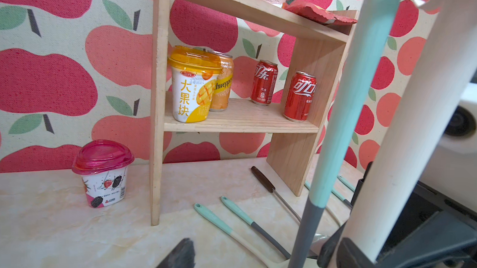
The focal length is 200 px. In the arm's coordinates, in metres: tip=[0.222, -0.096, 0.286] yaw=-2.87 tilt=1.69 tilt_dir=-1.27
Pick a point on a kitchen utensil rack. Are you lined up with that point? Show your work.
Kitchen utensil rack: pixel (421, 130)
Spot straight below the gripper: below the picture
Error right in the picture: about 0.039 m
Error up in the picture: about -0.007 m (measured parallel to the ground, though from here the point appears above the landing spot)
Picture right, in the arm's axes = (cos(yaw), sin(yaw)) = (cos(-2.87), sin(-2.87)) = (-0.963, -0.268)
Picture up, in the arm's axes = (-sin(yaw), cos(yaw)) = (0.268, -0.963)
Move = error right * picture right + error up * picture up = 0.039 * (-0.963, -0.268) + (-0.007) * (0.268, -0.963) = (-0.039, -0.004) m
Goal = tip + move = (0.222, -0.096) + (-0.039, -0.004) = (0.183, -0.100) m
Distance to move = sqrt((-0.039)^2 + (-0.004)^2) = 0.039 m
Lined up (within 0.02 m)? 0.039 >= 0.02, so no
